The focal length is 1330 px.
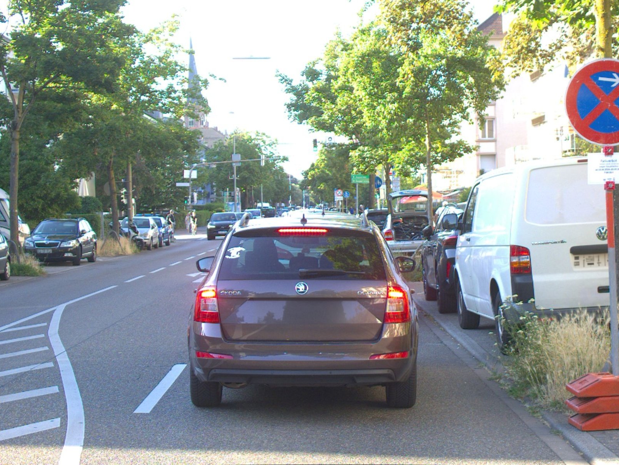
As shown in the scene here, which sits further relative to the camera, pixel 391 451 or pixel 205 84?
pixel 205 84

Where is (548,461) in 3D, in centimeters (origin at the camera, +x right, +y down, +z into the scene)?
(148, 141, 824)

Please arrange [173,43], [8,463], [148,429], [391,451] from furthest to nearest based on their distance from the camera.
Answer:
[173,43] > [148,429] > [391,451] > [8,463]

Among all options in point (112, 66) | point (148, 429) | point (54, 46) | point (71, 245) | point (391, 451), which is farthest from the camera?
point (71, 245)

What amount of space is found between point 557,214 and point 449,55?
1551cm

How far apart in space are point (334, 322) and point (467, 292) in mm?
8005

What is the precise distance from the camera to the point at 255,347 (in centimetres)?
919

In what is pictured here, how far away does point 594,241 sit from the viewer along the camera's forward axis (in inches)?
503

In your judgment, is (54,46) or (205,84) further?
(205,84)

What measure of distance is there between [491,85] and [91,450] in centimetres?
2057

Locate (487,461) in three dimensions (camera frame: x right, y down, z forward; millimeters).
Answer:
(1108, 1417, 8253)

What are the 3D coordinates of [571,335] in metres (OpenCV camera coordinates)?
(2.18, 0.85, 11.01)

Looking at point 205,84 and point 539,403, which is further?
point 205,84

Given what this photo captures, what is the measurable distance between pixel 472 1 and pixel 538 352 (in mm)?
14574

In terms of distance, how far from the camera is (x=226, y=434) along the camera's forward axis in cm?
924

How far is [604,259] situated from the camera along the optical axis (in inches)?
489

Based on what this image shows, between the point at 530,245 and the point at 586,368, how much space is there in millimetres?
2820

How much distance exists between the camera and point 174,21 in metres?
53.7

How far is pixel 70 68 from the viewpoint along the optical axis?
105ft

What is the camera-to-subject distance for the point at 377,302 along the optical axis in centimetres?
918

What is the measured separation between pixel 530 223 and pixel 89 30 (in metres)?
22.3

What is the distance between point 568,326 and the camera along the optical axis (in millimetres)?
12459

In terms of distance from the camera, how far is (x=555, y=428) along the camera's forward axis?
31.1 feet
